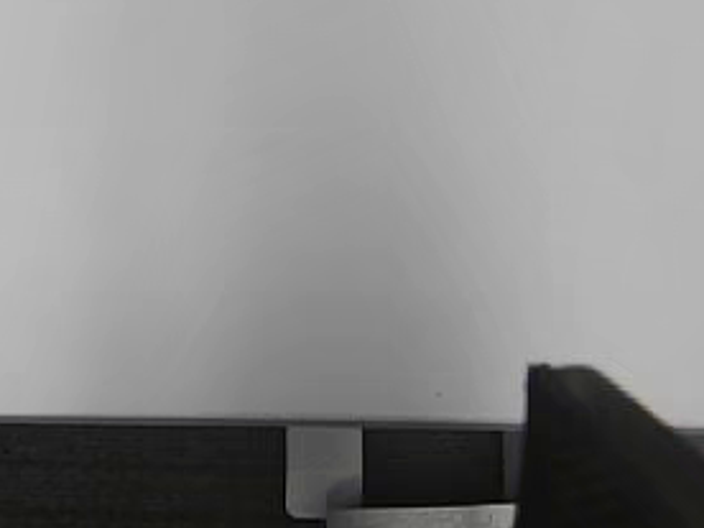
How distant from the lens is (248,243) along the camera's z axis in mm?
335

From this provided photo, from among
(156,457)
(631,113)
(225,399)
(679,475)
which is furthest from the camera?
(156,457)

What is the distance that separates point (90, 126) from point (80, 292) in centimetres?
4.6

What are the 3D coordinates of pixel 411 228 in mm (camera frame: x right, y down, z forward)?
(16, -10, 343)

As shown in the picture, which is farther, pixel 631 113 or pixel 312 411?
pixel 631 113

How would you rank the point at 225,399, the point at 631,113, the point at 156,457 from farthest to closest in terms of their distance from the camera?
the point at 156,457
the point at 631,113
the point at 225,399

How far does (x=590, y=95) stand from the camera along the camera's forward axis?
360 millimetres

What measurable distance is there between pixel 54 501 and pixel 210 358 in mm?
734

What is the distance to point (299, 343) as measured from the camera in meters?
0.332

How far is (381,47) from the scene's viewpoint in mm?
354

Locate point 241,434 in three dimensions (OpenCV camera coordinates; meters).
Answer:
(-0.092, 0.142, 1.041)

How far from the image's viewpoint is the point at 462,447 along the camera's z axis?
41.22 inches

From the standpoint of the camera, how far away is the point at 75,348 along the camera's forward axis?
323 millimetres

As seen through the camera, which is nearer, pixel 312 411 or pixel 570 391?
pixel 570 391

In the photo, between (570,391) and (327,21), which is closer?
(570,391)

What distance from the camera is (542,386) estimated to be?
116mm

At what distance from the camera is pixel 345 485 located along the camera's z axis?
995 mm

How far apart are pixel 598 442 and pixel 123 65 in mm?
261

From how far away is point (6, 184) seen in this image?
1.078ft

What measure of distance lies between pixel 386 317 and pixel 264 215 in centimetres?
4.3

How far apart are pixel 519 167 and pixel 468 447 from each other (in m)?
0.720

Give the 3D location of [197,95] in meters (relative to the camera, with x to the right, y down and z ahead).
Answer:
(-0.043, -0.047, 0.342)

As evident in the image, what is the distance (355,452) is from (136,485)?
0.601 ft
